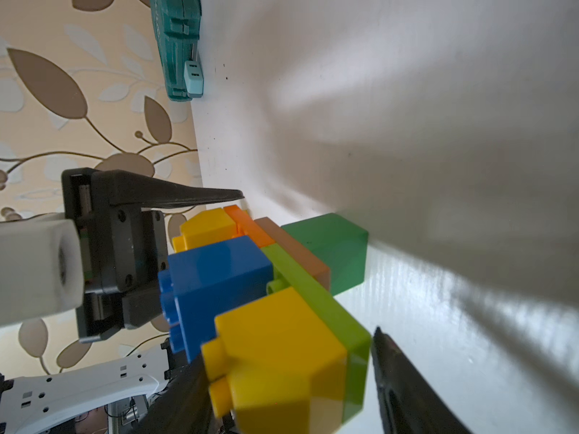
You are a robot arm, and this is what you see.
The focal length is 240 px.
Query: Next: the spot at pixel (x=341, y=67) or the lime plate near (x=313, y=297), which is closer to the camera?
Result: The lime plate near (x=313, y=297)
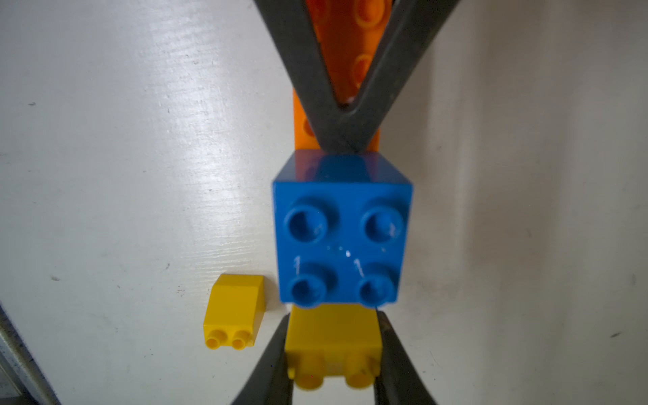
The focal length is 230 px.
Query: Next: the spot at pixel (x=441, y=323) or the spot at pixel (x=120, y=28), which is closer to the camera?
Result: The spot at pixel (x=120, y=28)
